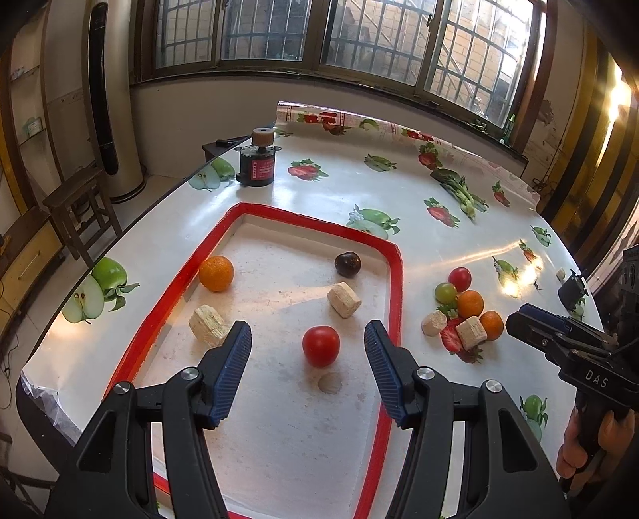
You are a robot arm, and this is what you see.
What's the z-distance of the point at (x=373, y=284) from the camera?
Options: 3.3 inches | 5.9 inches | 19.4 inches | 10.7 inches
10.7 inches

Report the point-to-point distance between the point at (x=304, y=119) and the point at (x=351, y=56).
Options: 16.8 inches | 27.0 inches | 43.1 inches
43.1 inches

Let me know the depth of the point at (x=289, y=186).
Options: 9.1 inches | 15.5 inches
15.5 inches

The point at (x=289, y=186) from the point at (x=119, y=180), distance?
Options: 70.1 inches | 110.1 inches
70.1 inches

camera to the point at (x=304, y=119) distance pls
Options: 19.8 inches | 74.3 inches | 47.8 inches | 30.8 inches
19.8 inches

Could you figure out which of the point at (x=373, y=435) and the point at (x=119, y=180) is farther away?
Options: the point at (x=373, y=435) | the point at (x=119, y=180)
the point at (x=119, y=180)

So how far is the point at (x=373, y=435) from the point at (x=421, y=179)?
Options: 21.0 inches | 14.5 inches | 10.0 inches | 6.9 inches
21.0 inches

